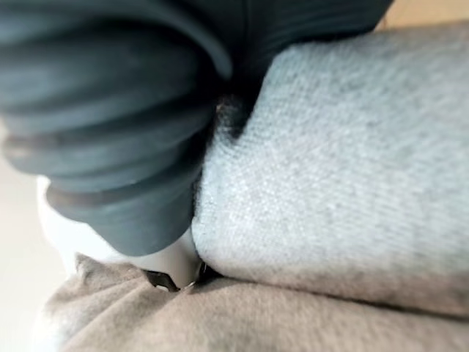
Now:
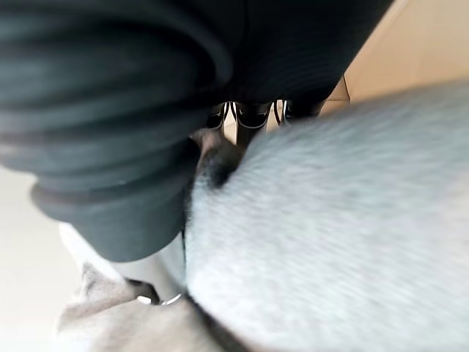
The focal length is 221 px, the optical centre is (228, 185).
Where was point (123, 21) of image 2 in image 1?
on the gripper
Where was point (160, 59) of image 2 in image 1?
on the gripper
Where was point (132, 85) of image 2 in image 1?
on the gripper
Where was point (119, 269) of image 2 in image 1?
on the gripper
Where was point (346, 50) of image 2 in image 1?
on the gripper
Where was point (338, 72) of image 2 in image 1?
on the gripper
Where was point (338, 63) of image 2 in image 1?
on the gripper
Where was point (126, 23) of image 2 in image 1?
on the gripper
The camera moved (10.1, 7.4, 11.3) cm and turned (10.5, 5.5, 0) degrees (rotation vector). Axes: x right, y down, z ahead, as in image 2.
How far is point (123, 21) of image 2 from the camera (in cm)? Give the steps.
In image 1: it moves with the camera, so can't triangulate
Depth ≈ 3.3 cm
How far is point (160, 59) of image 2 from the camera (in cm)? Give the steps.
In image 1: it moves with the camera, so can't triangulate
Depth ≈ 3.8 cm
